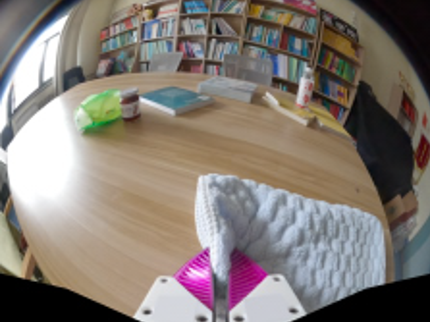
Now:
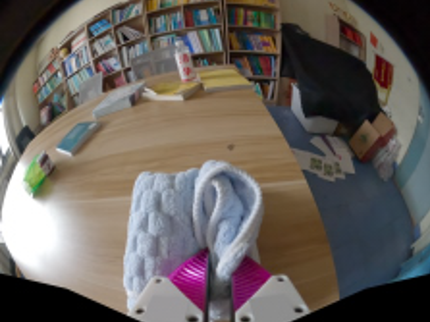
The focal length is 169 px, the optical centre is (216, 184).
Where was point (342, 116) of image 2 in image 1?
[381, 185]
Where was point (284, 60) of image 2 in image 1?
[351, 116]
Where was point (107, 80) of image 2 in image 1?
[183, 62]
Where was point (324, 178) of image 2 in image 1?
hidden
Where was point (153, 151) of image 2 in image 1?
[302, 164]
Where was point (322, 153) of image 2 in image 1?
hidden
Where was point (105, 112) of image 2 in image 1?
[214, 93]
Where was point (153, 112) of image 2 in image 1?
[280, 122]
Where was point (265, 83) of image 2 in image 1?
hidden
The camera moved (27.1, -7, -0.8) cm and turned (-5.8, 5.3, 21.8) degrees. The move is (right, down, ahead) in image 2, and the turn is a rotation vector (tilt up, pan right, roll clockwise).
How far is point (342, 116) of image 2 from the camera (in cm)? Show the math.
Same point in image 1: (381, 185)
Lens distortion: too large to triangulate
Estimated depth: about 123.6 cm
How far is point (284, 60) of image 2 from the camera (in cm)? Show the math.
Same point in image 1: (351, 116)
Lens distortion: too large to triangulate
Estimated depth: about 141.2 cm
